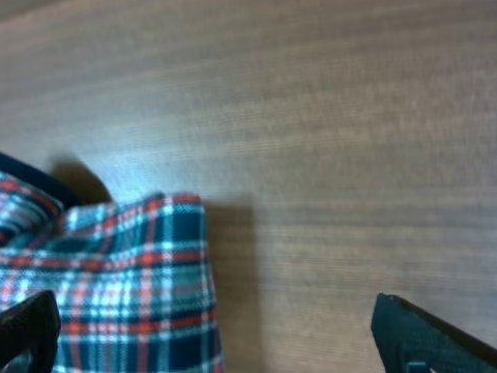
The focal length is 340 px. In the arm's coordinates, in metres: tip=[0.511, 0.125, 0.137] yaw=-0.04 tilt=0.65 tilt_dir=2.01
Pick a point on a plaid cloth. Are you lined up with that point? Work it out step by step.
Plaid cloth: pixel (115, 254)
Spot straight below the gripper: (293, 264)
Gap right in the image ≈ -0.104 m
Gap up in the image ≈ 0.006 m
Image right, in the arm's axes = (cos(yaw), sin(yaw)) = (cos(-0.04), sin(-0.04)) = (0.999, -0.040)
Image up, in the arm's axes = (-sin(yaw), cos(yaw)) = (0.040, 0.999)
Move = gap right × image right + gap up × image up = -0.104 × (0.999, -0.040) + 0.006 × (0.040, 0.999) = (-0.104, 0.010) m
New position = tip + move = (0.511, 0.125) + (-0.104, 0.010) = (0.407, 0.135) m
Length of the move = √((-0.104)² + 0.010²) = 0.104 m
Lined up (within 0.02 m)? 0.104 ≥ 0.02, so no
